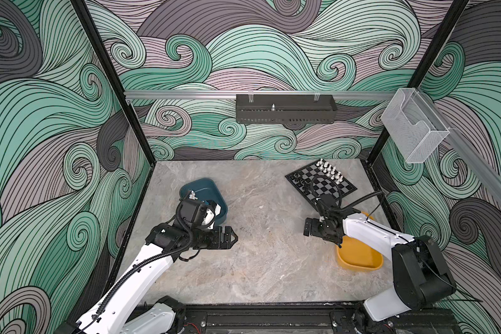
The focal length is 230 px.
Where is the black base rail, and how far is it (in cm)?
(330, 320), 75.4 cm
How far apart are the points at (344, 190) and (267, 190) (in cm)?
36.8
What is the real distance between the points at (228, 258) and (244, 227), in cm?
14.8
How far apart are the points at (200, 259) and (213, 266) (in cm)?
5.8
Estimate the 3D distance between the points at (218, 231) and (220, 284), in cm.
28.9
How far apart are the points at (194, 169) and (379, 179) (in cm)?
98.9
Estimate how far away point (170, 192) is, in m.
1.112
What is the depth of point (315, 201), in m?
0.780
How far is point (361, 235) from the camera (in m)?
0.590
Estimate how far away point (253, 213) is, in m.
1.043
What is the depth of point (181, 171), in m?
1.210
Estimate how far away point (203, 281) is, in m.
0.836
